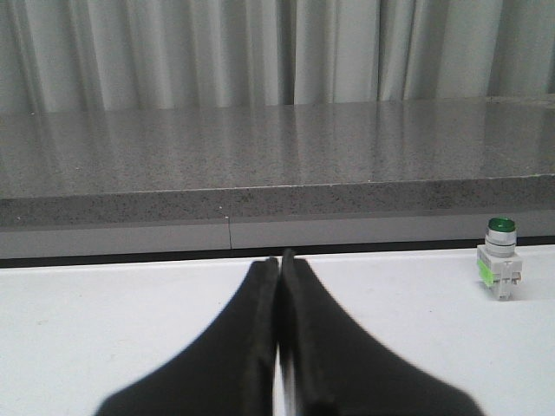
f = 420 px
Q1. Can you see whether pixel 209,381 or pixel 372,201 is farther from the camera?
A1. pixel 372,201

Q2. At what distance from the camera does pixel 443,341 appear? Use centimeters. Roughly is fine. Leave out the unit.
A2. 39

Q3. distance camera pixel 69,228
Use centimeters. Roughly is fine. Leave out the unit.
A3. 53

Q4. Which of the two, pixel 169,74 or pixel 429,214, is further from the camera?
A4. pixel 169,74

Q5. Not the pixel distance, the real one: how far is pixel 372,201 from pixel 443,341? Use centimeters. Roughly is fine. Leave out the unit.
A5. 18

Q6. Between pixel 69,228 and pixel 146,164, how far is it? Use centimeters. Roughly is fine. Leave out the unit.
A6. 14

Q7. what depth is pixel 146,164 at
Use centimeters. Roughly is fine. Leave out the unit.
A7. 62

